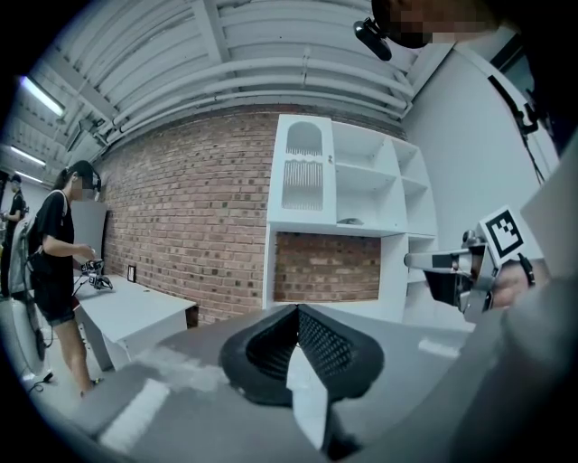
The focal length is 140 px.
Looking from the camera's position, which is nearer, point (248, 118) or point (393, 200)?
point (393, 200)

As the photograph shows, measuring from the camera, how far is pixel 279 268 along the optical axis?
843 millimetres

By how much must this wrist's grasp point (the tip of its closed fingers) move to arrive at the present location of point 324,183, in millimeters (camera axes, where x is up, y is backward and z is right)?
(280, -470, 139)

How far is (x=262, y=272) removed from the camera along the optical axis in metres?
0.840

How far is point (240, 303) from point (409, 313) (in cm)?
111.7

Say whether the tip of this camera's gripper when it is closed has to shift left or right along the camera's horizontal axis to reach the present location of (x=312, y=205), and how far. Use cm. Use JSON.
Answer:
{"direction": "right", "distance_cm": 7.9}

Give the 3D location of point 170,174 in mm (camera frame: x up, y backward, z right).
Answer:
(533, -919, -1086)

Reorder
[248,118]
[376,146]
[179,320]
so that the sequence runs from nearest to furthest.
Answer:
[179,320], [376,146], [248,118]

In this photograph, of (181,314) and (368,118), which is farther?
(368,118)

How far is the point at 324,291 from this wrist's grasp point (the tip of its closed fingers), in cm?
81.3

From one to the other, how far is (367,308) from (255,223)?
903 millimetres

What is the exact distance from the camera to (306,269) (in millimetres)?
845

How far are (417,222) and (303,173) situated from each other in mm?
827

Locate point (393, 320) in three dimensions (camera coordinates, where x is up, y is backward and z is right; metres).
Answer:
(-0.482, -0.575, 0.561)

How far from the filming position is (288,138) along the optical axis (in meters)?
0.628

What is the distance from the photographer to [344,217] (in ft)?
2.681

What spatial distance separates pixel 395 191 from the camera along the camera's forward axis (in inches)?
25.51

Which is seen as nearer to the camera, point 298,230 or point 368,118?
point 298,230

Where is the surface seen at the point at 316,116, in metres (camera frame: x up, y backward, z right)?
(1.091, -1.023, 0.228)

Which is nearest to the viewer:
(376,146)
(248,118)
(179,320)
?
(179,320)

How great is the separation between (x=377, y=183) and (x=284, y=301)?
939mm

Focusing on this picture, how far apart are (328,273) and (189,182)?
1260mm

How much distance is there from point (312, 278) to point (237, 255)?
50.8 cm

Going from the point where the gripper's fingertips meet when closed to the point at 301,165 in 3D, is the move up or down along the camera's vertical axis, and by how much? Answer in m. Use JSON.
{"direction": "up", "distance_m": 0.378}

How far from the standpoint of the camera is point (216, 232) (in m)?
0.865

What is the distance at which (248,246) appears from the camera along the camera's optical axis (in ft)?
2.819

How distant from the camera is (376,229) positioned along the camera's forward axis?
1.909 ft
